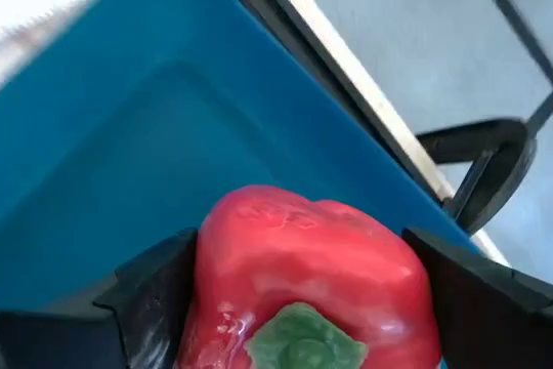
the red pepper at <312, 277> camera distance: 8.1 cm
